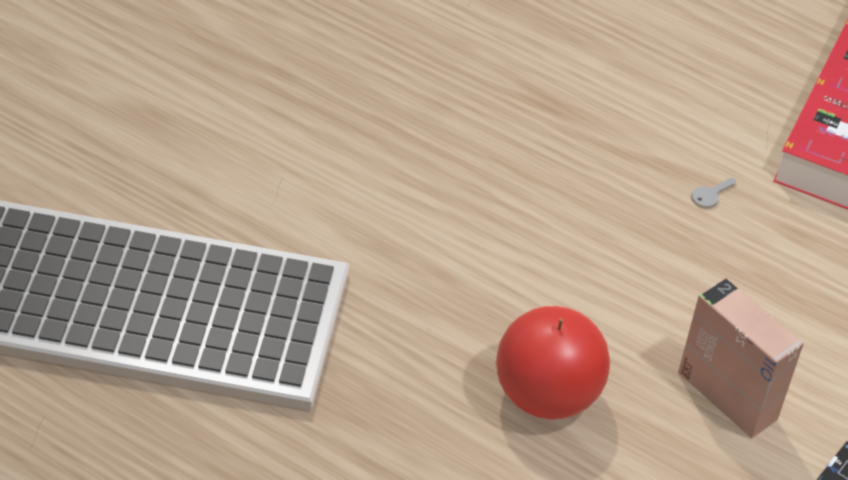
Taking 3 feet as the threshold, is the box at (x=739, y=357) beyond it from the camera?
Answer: Yes.
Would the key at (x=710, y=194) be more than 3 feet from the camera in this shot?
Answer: Yes.
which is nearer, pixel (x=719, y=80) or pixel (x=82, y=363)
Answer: Pixel (x=82, y=363).
